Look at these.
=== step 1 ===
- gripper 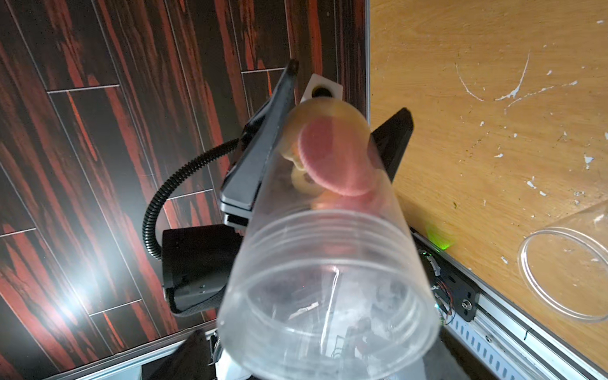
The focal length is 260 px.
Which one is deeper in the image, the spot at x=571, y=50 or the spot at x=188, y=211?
the spot at x=188, y=211
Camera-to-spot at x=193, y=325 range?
747 millimeters
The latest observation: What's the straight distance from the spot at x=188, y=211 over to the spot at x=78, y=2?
396 millimeters
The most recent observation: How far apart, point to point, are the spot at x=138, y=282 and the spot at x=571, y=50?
846 millimeters
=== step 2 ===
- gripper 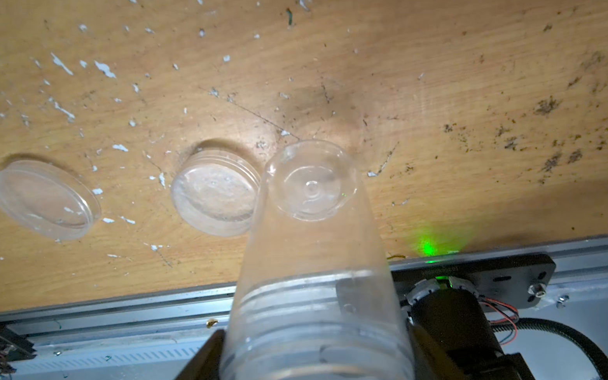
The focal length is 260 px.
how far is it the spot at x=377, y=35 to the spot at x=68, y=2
164 millimeters
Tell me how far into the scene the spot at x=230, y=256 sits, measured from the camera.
251 millimeters
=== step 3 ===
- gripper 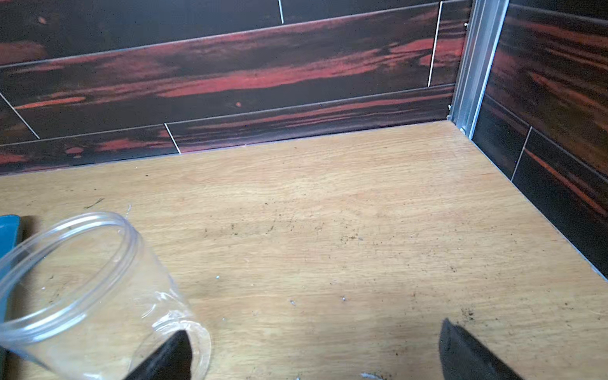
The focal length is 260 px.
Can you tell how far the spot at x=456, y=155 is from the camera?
349 millimeters
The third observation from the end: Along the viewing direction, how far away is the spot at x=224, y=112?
583 millimeters
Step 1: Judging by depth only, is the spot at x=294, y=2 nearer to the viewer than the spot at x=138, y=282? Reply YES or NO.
YES
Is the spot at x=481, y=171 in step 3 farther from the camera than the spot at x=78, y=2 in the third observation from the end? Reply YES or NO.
NO
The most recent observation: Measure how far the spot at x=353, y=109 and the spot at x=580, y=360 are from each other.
392 millimeters
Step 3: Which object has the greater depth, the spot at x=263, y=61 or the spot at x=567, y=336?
the spot at x=263, y=61
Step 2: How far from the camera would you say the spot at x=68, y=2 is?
141 millimeters
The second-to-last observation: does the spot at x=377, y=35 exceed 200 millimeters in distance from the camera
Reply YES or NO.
NO
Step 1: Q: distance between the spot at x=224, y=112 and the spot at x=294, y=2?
260 millimeters
